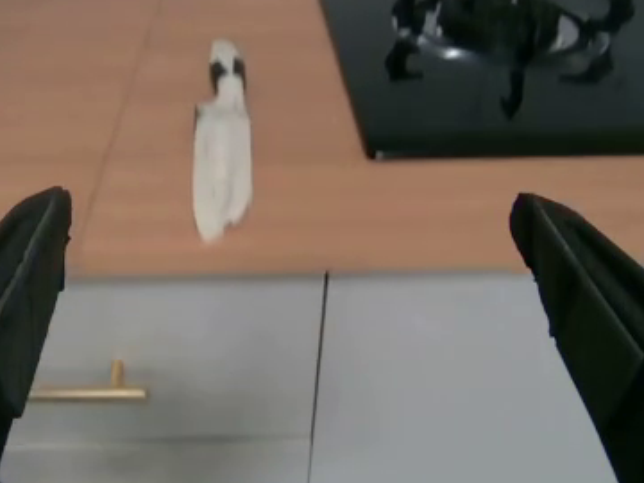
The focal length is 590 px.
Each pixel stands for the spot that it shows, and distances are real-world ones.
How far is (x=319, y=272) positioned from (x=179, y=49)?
28.1 centimetres

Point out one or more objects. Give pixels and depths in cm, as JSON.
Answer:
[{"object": "knife", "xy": [222, 169], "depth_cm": 38.5}]

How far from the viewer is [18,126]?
1.404 feet

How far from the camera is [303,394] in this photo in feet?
1.72

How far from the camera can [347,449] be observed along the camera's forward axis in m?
0.60

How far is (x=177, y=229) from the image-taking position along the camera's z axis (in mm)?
357

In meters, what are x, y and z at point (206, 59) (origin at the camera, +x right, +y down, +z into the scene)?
(-0.107, -0.168, 0.527)

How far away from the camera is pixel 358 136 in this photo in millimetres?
448

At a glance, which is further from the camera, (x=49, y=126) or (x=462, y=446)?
(x=462, y=446)

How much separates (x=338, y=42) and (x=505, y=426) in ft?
1.33

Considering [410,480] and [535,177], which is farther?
[410,480]

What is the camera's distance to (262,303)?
0.42 metres

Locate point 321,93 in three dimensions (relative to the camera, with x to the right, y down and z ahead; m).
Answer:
(-0.002, -0.124, 0.491)

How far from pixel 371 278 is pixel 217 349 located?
0.14 meters

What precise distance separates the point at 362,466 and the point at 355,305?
0.28m

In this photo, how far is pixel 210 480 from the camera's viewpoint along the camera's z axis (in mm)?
626

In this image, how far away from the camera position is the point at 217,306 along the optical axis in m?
0.42
